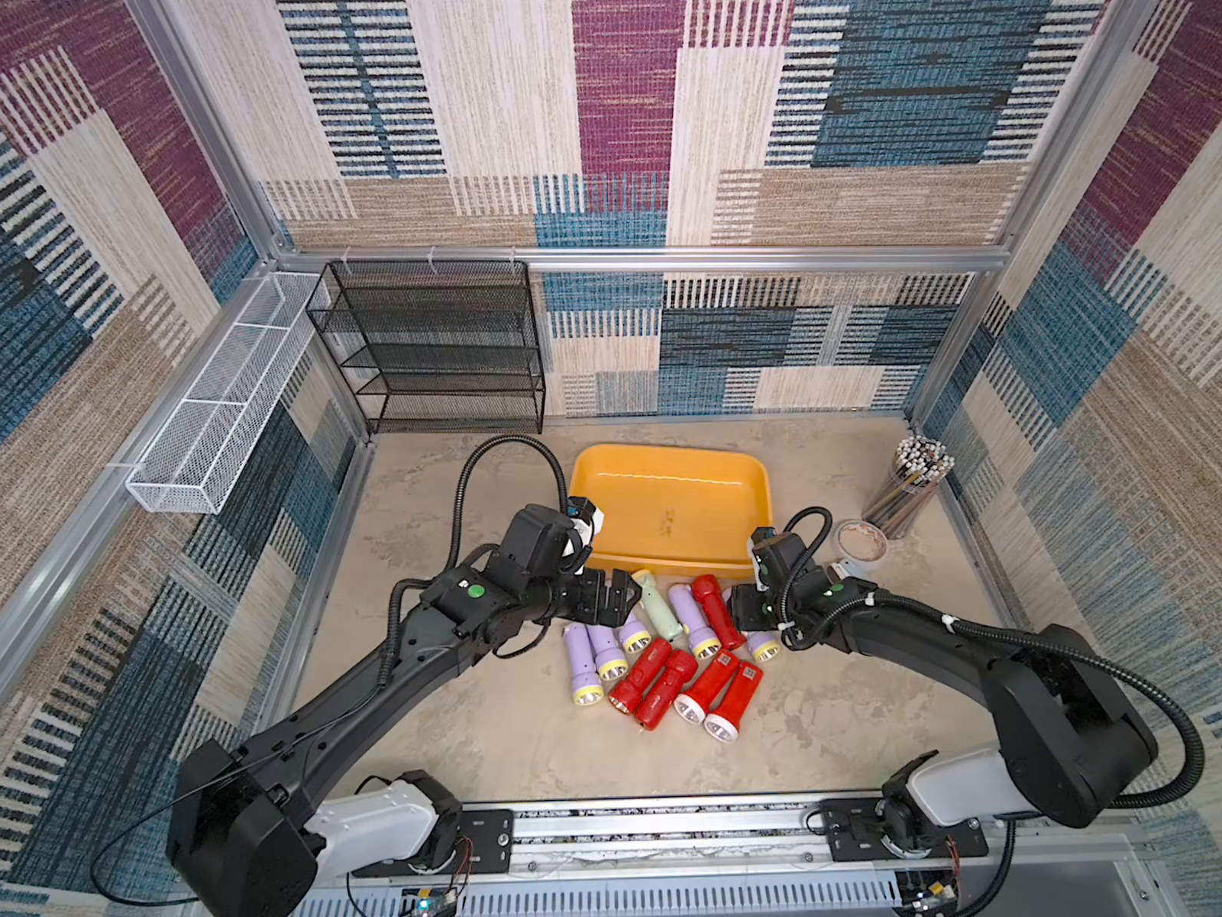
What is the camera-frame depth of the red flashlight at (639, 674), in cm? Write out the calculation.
Edge pixels: (617, 709), (661, 639)
Physical span ≈ 12.3 cm
Span in the image = √((661 - 617)² + (709 - 639)²) = 83 px
Focal length ≈ 580 px
Distance from the camera = focal length × physical span / span in the image = 580 × 12.3 / 83 = 86.0 cm
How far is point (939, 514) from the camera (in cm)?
107.6
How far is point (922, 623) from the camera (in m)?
0.56
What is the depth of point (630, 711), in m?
0.82
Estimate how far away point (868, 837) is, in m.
0.74
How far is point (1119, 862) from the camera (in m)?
0.73
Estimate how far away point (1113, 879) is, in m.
0.72
